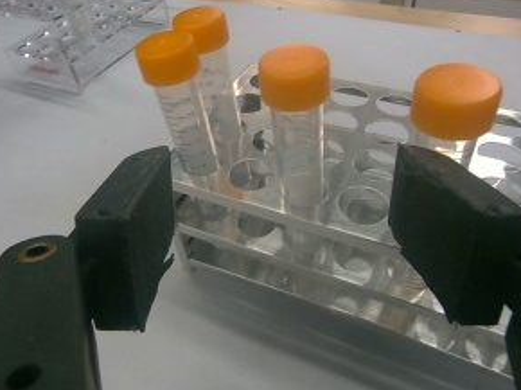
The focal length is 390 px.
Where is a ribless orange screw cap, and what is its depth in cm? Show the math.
Position in the image: (166, 51)
Edges: (141, 67), (194, 49)
Size in the image = √((194 − 141)² + (67 − 49)²) = 56 px
True size ≈ 1.8 cm
Distance from the camera = focal length × true size / size in the image = 390 × 1.8 / 56 = 12.5 cm
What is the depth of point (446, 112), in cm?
9.6
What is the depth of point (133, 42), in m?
0.413
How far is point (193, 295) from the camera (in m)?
0.206
